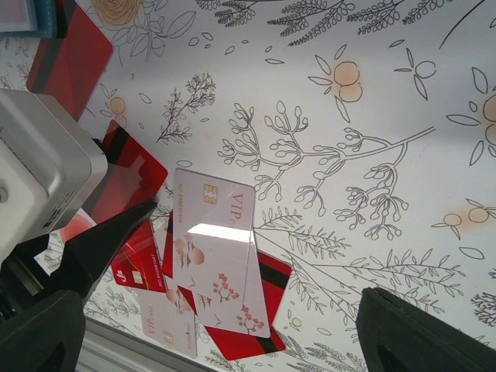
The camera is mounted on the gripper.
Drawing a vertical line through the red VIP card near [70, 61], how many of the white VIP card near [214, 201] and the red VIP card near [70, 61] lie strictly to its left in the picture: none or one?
none
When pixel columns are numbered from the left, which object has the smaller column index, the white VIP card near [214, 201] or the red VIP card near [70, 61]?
the red VIP card
